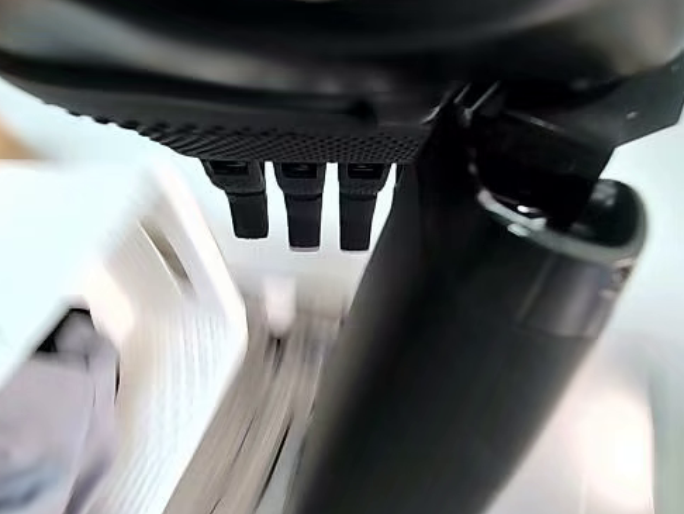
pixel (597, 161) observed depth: 6.6 cm
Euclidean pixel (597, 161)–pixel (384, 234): 3.7 cm
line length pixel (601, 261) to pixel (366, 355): 4.5 cm
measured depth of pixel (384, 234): 8.0 cm
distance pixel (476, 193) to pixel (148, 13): 5.0 cm
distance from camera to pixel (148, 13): 4.9 cm
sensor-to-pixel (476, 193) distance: 6.5 cm
